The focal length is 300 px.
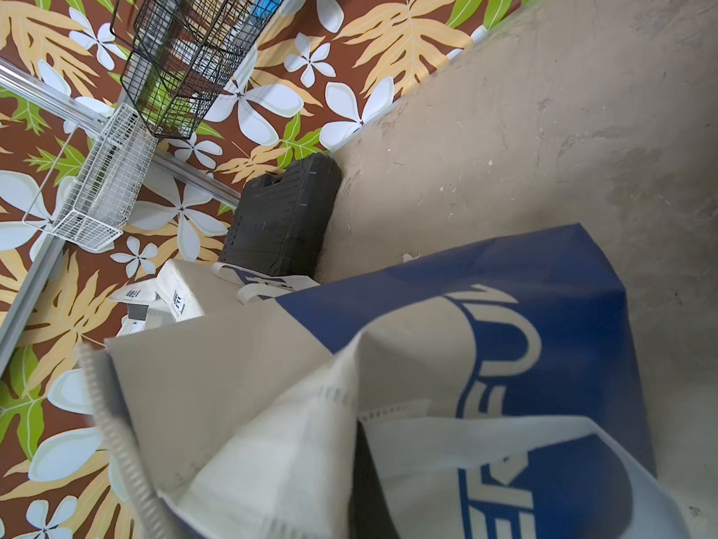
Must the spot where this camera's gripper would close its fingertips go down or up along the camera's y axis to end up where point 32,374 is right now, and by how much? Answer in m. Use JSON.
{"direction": "down", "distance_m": 0.134}

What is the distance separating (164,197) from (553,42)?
0.877m

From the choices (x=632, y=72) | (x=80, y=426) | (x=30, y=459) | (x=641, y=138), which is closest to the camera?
(x=641, y=138)

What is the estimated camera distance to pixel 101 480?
1.861 ft

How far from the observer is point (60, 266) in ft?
1.929

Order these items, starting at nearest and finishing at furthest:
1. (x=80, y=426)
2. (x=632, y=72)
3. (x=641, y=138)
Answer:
(x=641, y=138) < (x=632, y=72) < (x=80, y=426)

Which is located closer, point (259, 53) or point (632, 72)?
point (632, 72)

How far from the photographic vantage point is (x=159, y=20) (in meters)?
0.479

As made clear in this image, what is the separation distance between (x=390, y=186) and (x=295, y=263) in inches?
8.68

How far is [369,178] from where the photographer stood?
592 millimetres

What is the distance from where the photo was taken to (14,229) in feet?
1.788

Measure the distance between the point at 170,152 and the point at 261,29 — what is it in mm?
550

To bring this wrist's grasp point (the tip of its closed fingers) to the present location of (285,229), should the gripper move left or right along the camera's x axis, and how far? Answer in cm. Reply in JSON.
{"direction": "left", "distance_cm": 14.3}

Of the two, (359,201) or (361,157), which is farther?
(361,157)

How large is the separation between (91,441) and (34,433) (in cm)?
9.1

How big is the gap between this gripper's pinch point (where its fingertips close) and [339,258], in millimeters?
488

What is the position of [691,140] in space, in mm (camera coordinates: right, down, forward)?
(298, -108, 293)

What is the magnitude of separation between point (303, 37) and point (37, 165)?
2.011 feet

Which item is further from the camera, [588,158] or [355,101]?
[355,101]

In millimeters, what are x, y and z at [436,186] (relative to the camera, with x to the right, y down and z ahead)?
(118, -119, 474)

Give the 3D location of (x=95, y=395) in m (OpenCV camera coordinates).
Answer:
(-0.079, 0.035, 0.085)

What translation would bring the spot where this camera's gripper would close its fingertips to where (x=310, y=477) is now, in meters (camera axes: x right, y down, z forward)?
(-0.004, -0.010, -0.033)

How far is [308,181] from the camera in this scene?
597 mm

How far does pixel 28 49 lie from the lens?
549 millimetres

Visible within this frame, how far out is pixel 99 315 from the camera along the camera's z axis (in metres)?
0.623

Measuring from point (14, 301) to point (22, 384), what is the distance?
5.67 inches

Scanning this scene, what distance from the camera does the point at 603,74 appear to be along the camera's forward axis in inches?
14.24
